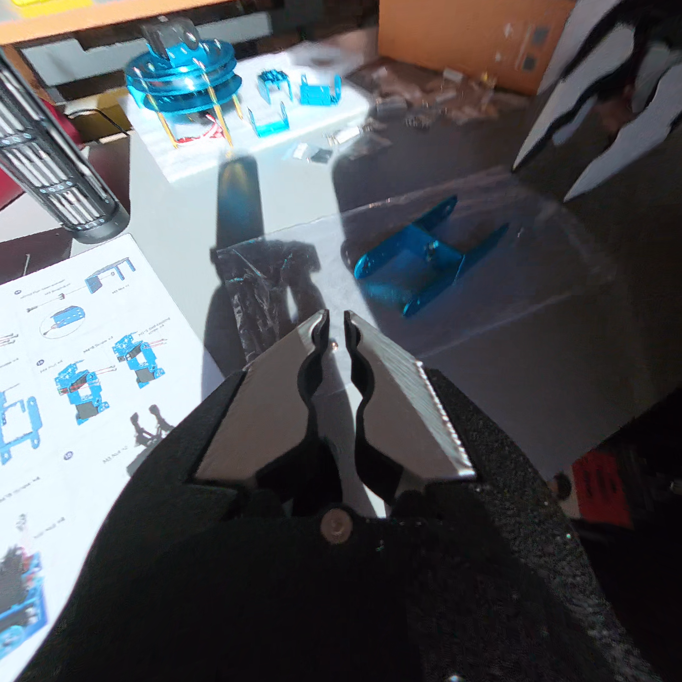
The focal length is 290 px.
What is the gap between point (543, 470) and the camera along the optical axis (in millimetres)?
166

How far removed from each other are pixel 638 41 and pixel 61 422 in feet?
1.576

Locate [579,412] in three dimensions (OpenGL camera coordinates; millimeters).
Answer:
(151, -46, -181)

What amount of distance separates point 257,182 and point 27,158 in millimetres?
185

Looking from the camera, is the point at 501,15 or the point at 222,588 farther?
the point at 501,15

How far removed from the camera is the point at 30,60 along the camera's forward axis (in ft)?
2.635

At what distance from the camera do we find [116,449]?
18.0cm

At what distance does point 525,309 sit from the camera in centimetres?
22.2

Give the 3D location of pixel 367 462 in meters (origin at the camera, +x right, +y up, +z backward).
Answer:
(0.007, -0.031, -0.073)

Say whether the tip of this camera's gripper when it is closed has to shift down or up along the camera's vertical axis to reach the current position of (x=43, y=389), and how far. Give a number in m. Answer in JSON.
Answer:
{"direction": "down", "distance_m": 0.049}

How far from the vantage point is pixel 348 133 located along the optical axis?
36.0cm

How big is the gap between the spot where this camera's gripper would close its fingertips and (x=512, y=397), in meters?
0.129

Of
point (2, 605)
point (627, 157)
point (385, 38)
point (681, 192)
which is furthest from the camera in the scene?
point (385, 38)

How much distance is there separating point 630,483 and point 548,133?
292 mm

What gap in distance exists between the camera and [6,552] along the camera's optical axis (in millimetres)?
152

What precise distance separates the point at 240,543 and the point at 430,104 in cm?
51.9

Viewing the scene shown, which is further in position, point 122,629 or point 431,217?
point 431,217

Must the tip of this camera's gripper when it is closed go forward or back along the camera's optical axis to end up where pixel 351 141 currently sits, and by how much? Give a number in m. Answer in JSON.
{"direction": "forward", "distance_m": 0.206}

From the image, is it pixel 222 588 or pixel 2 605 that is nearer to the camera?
pixel 222 588

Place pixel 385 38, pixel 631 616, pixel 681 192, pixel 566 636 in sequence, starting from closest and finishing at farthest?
1. pixel 566 636
2. pixel 631 616
3. pixel 681 192
4. pixel 385 38

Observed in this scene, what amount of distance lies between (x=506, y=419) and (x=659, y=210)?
27.3 cm

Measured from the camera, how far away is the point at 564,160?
1.035 feet

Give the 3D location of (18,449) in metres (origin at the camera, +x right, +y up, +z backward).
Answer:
(-0.204, -0.068, -0.181)

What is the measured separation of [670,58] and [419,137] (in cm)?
21.0

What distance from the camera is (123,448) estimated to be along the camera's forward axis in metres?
0.181

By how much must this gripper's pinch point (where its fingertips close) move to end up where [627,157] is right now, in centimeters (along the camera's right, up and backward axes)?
(20.6, 11.8, -5.3)

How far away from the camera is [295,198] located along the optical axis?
0.308 metres
